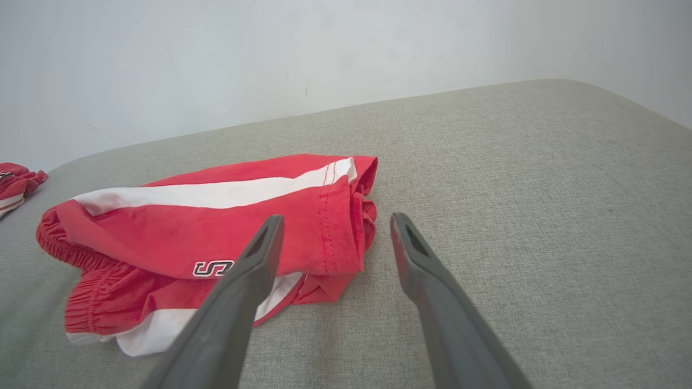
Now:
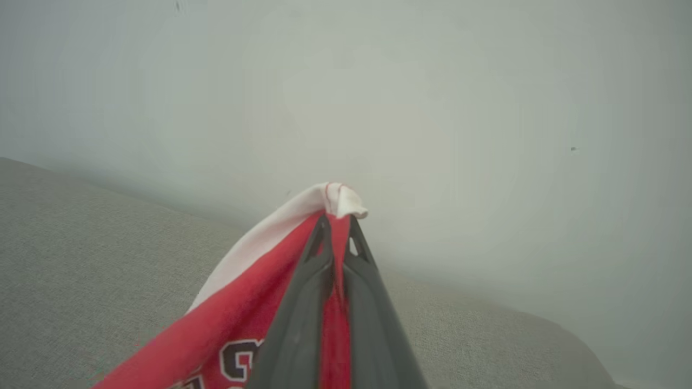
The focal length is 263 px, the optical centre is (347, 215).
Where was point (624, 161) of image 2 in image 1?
out of view
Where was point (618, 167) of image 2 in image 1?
out of view
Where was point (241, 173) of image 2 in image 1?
[258, 89]
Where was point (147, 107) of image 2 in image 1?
[173, 67]
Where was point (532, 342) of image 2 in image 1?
[509, 85]
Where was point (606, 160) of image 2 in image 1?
out of view
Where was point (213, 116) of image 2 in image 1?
[222, 49]
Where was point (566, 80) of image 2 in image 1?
out of view
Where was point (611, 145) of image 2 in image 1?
out of view
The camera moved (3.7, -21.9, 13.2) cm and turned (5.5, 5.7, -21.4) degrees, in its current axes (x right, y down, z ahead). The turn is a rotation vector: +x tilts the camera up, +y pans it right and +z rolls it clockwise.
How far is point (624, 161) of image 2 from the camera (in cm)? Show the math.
Same point in image 1: out of view, so can't triangulate
Depth ≈ 34.6 cm
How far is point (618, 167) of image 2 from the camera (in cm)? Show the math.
Same point in image 1: out of view, so can't triangulate
Depth ≈ 35.1 cm
